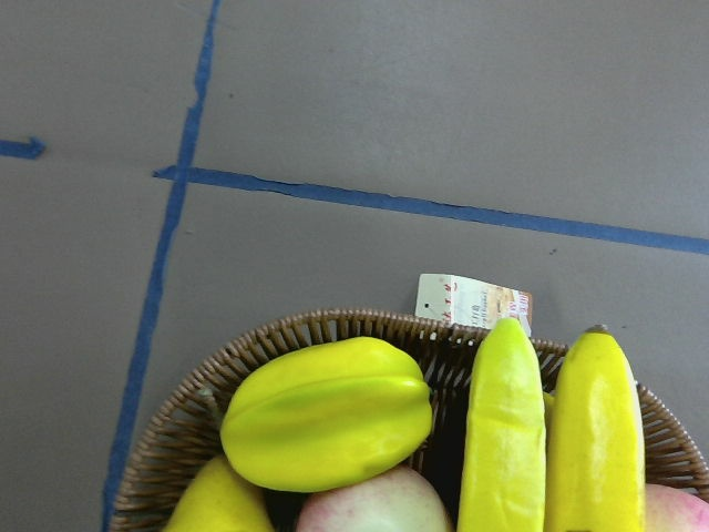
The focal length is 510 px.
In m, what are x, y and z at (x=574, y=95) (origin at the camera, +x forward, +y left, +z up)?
(0.345, -0.147, 0.114)

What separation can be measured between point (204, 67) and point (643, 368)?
334 mm

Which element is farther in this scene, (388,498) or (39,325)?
(39,325)

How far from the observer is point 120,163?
0.310 metres

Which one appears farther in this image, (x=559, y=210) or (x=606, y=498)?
(x=559, y=210)

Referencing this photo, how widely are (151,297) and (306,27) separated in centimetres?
19.9

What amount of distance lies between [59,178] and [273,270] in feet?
0.455

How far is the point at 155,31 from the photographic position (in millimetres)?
327

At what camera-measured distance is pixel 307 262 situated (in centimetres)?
30.9

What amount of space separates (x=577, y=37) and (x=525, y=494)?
1.015 ft

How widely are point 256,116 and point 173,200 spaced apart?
0.073 m

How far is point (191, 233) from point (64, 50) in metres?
0.143

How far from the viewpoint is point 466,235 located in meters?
0.321

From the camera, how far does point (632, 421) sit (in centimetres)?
19.1

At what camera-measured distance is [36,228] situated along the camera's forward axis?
299mm

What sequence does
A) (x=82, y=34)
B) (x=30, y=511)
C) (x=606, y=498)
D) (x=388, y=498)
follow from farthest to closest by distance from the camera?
(x=82, y=34) → (x=30, y=511) → (x=388, y=498) → (x=606, y=498)

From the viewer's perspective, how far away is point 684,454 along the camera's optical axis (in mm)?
263

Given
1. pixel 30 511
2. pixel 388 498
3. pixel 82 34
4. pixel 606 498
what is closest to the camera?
pixel 606 498

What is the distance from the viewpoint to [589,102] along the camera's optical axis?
13.61 inches

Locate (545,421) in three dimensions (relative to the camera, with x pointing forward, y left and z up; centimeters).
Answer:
(20.3, -7.5, -6.2)

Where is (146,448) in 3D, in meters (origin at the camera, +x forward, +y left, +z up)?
(0.246, 0.101, -0.089)

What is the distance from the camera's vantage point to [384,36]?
341mm
